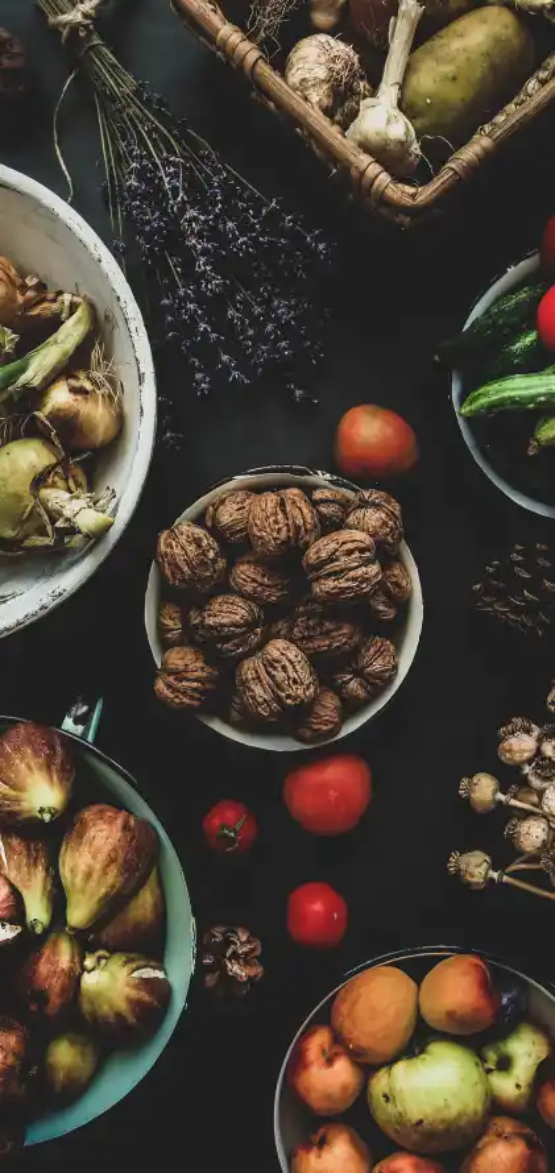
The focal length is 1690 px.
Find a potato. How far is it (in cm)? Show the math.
Location: (467, 74)
Endpoints: (414, 128), (520, 19)
Apparent size = sqrt((520 - 414)^2 + (128 - 19)^2) = 152 px
Real size ≈ 8.2 cm
Distance = focal length * real size / apparent size = 1690 * 8.2 / 152 = 91.2 cm
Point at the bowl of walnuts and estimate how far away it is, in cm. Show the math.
Location: (282, 608)
Endpoints: (201, 718), (372, 489)
Apparent size = sqrt((372 - 201)^2 + (718 - 489)^2) = 286 px
Real size ≈ 15.7 cm
Distance = focal length * real size / apparent size = 1690 * 15.7 / 286 = 92.8 cm
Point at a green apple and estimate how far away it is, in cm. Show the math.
Location: (431, 1098)
Endpoints: (372, 1114), (487, 1084)
Apparent size = sqrt((487 - 372)^2 + (1114 - 1084)^2) = 119 px
Real size ≈ 6.5 cm
Distance = focal length * real size / apparent size = 1690 * 6.5 / 119 = 92.3 cm
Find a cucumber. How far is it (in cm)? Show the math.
Location: (495, 326)
Endpoints: (443, 361), (547, 286)
Apparent size = sqrt((547 - 443)^2 + (361 - 286)^2) = 128 px
Real size ≈ 7.1 cm
Distance = focal length * real size / apparent size = 1690 * 7.1 / 128 = 93.7 cm
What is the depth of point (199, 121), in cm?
99.0
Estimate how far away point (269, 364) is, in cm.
97.5
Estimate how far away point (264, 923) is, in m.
0.995
